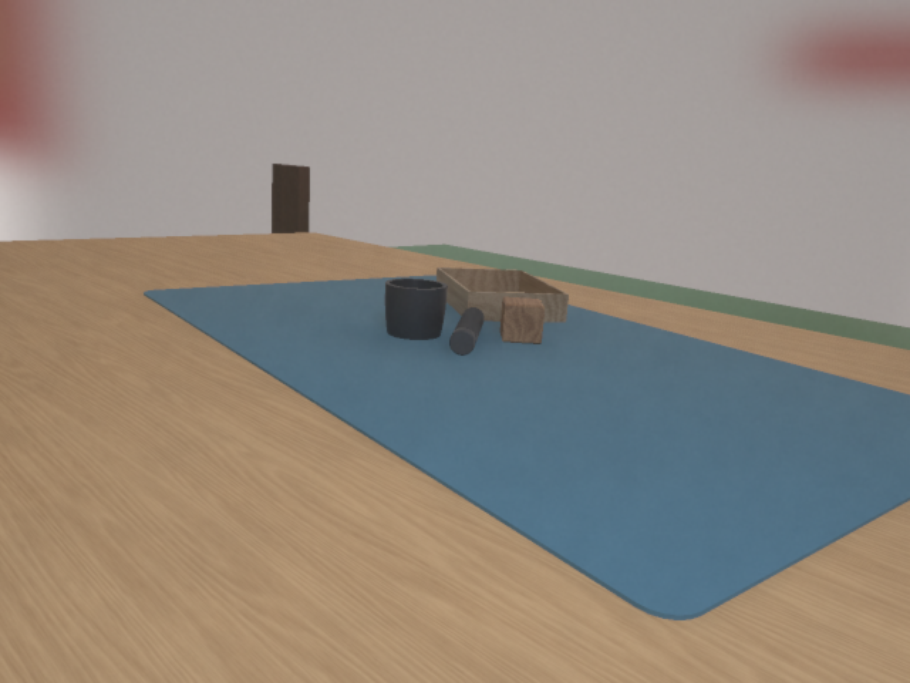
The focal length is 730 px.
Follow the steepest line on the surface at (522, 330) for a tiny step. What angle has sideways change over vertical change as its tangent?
0 deg

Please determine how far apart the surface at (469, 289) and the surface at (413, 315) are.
8.7 inches

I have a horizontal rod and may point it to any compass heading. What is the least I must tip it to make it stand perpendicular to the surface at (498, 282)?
0 deg

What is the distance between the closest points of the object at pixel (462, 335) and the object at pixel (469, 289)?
0.2 inches

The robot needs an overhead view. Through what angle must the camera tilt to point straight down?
76 deg

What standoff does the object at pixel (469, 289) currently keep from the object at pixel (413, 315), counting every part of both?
1.9 inches

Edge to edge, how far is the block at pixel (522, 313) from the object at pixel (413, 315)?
1.7 inches

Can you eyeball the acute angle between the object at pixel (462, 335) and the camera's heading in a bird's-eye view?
6 deg

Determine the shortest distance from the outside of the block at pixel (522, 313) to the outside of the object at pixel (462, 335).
0.5 inches

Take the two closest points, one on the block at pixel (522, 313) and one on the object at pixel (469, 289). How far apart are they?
1.7 inches

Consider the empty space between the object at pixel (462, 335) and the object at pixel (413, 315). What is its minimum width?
0.4 inches

